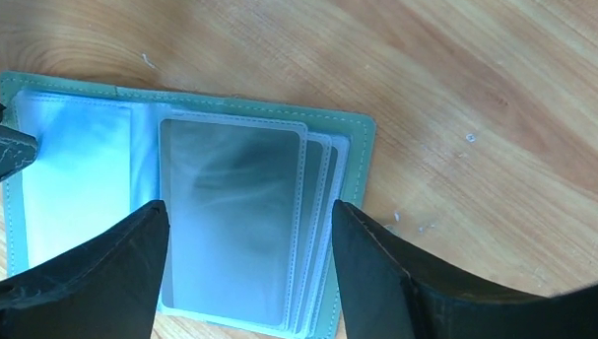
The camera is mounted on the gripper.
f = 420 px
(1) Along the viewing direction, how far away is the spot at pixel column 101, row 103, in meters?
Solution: 0.161 m
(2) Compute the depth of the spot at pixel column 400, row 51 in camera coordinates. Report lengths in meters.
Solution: 0.155 m
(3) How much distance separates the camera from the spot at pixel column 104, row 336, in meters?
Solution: 0.081 m
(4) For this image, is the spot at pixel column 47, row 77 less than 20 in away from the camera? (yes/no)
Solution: Yes
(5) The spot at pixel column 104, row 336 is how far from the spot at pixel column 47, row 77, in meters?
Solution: 0.127 m
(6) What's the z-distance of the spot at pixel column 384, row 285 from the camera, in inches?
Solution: 3.5 in
